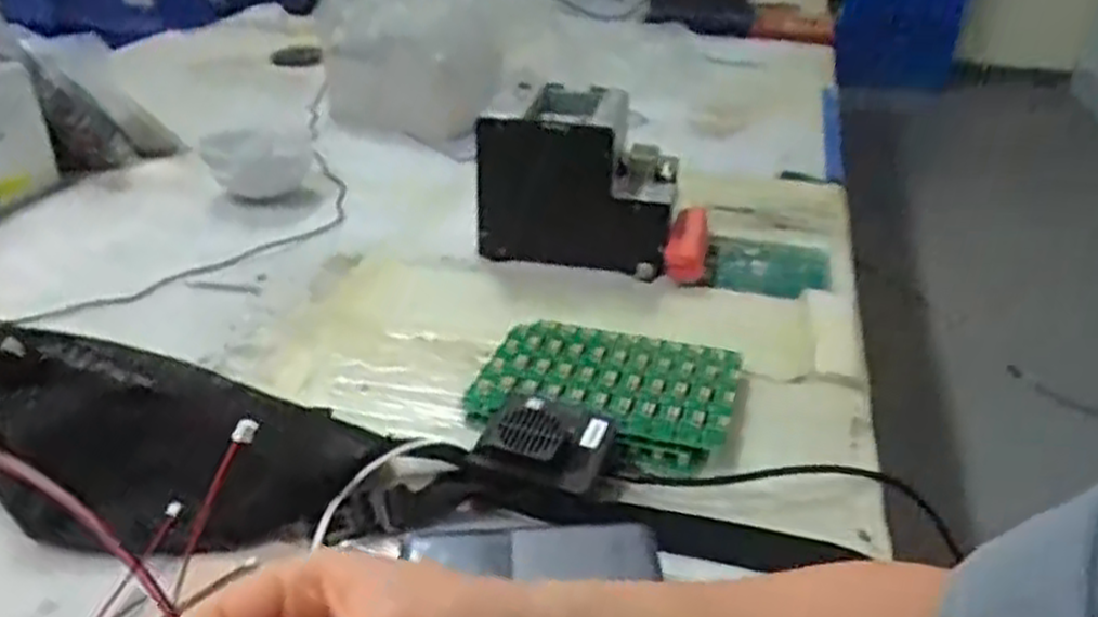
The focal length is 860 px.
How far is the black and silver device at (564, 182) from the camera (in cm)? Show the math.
Edges: (476, 181), (676, 181)
Physical size ≈ 19.4 cm
Size in pixels = 676 − 476 = 200 px
Depth = focal length × physical size / size in pixels = 860 × 19.4 / 200 = 83.4 cm
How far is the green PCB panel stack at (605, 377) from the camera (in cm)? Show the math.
Edges: (477, 375), (732, 417)
Physical size ≈ 18.8 cm
Size in pixels = √((732 − 477)² + (417 − 375)²) = 258 px
Depth = focal length × physical size / size in pixels = 860 × 18.8 / 258 = 62.7 cm
